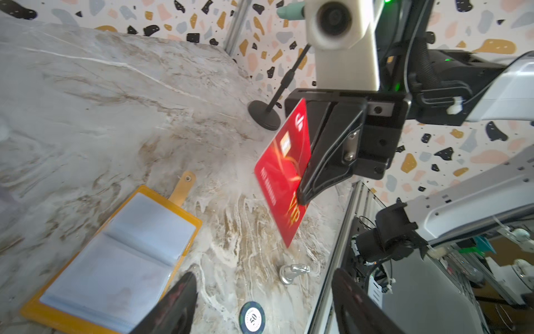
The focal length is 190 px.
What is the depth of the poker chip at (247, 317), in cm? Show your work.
Physical size ≈ 3.9 cm
Endpoints: (238, 317), (265, 317)
Apparent size = 265 − 238 = 27 px
Depth = focal length × physical size / apparent size = 190 × 3.9 / 27 = 27.4 cm
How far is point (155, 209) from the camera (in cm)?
27.0
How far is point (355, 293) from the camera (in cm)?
7.5
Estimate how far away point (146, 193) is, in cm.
27.5
